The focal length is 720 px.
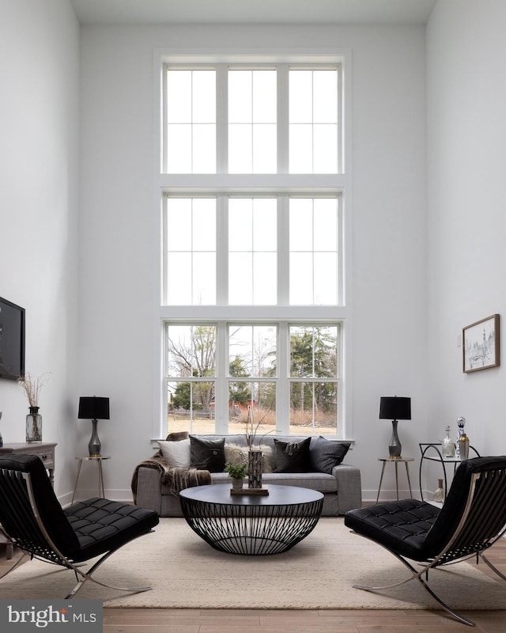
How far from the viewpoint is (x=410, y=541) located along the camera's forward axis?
4066mm

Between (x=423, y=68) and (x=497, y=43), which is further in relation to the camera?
(x=423, y=68)

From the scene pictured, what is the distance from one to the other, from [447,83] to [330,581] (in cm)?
567

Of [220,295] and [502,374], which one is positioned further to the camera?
[220,295]

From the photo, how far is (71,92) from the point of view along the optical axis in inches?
335

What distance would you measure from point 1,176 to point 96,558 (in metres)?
3.27

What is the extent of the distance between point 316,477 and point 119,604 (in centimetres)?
369

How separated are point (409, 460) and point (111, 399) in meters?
3.52

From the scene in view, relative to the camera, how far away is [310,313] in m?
8.73

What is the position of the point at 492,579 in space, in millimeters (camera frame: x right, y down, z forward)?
(1555, 1703, 4648)

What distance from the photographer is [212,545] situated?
5527mm

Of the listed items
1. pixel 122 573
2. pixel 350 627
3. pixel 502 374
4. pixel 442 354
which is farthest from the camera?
pixel 442 354

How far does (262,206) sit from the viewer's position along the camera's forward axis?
903 cm

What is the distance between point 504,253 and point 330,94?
13.2ft

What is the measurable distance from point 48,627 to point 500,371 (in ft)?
14.6

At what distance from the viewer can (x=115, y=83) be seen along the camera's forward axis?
890cm

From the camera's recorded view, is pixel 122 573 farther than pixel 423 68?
No

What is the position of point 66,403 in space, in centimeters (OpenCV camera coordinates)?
(-212, 98, 812)

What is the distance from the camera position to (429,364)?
28.0ft

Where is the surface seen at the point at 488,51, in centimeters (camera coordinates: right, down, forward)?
(216, -243, 659)

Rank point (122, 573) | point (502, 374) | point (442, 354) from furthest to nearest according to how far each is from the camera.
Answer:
point (442, 354) > point (502, 374) > point (122, 573)

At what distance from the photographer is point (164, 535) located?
245 inches

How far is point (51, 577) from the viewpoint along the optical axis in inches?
180
